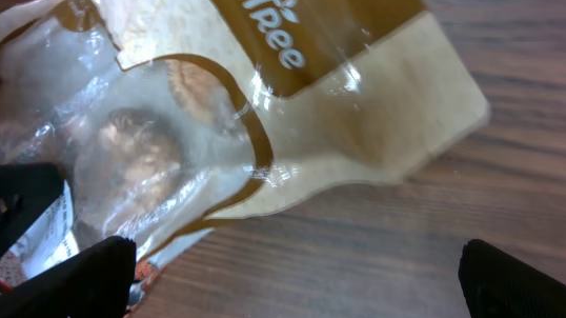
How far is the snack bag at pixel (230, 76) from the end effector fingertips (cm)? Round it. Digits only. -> 8
